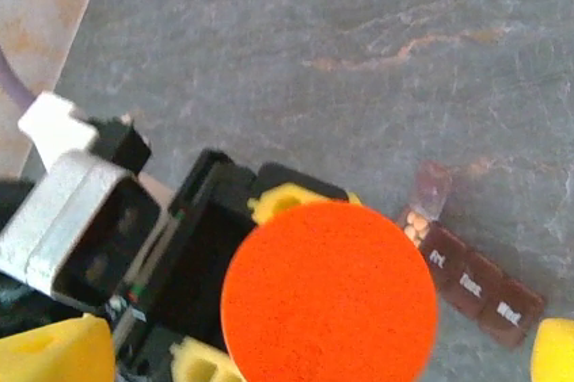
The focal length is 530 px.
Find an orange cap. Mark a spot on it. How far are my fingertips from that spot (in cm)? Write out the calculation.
Where the fingertips would meet: at (323, 343), depth ≈ 9.3 cm
Orange cap: at (330, 301), depth ≈ 12.3 cm
Ahead = object depth − fingertip depth = 12.3 − 9.3 = 3.0 cm
Right of the fingertips ≈ 0.2 cm
Down from the fingertips ≈ 0.1 cm
Straight-line distance = √(ahead² + right² + down²) = √(3.0² + 0.2² + 0.1²) = 3.0 cm
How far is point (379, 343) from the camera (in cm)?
12.1
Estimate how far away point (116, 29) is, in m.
0.635
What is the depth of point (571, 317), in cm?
33.7
